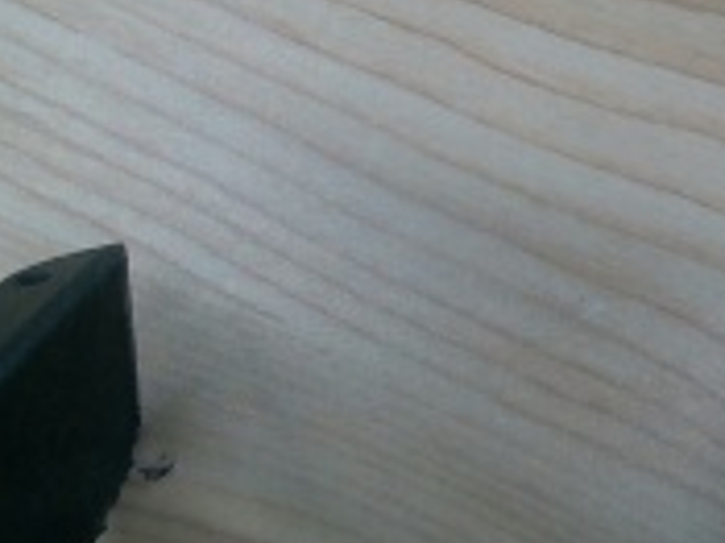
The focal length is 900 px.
Could you tell me how far apart the spot at (403, 105) and the spot at (325, 213) really are (millimeters)? The Euclidean distance from the spot at (403, 105) to the spot at (325, 213) measures 20 mm.
What's the depth to the spot at (374, 118) (millimeters)? Along the camera's viewing axis, the spot at (374, 118) is 123 mm out.
Estimate the distance from the camera to the spot at (644, 196). Answer in millimeters. The estimated depth of the spot at (644, 196) from the camera is 116 mm.
How far off is the spot at (163, 387) from whoever took this picture (millimeters)? The spot at (163, 387) has a depth from the camera of 108 mm.
